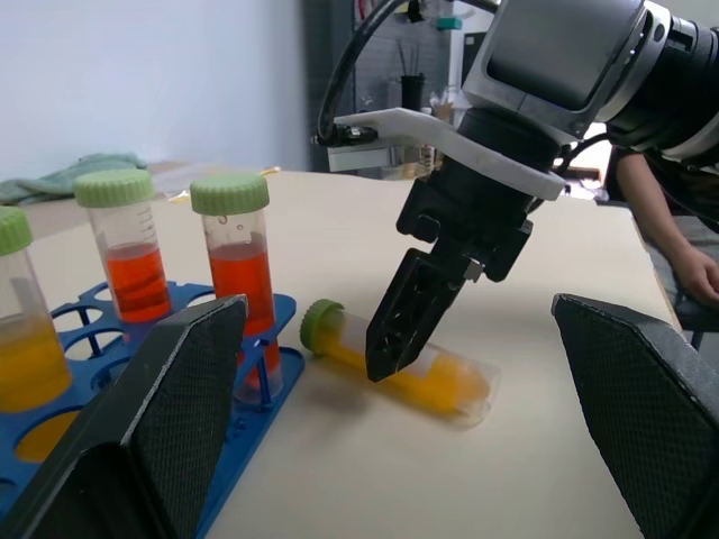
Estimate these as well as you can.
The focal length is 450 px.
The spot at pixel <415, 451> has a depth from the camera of 20.8 cm.
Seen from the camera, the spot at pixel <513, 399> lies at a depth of 23.9 cm.
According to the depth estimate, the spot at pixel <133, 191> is 21.5 cm from the camera.
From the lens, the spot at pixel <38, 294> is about 17.5 cm away.
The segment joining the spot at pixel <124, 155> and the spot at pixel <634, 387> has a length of 83.8 cm.
